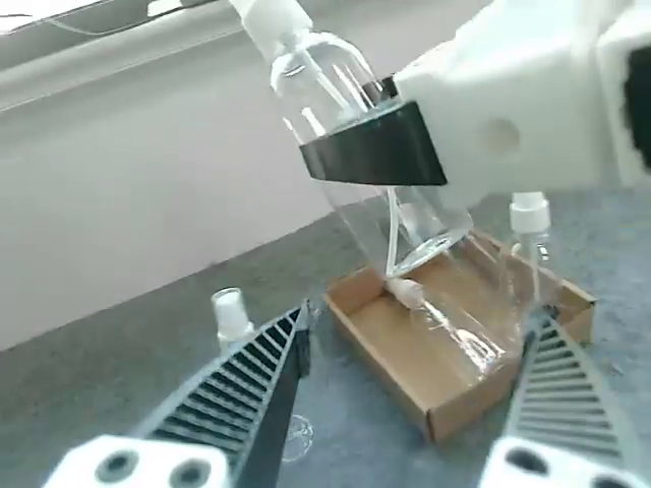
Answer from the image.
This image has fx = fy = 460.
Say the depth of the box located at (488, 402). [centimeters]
31.8 centimeters

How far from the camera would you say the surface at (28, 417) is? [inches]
17.0 inches

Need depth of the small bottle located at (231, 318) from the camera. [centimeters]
26.8 centimeters

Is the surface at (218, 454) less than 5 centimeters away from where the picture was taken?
no

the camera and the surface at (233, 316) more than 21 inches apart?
no

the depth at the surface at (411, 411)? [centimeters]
32.2 centimeters

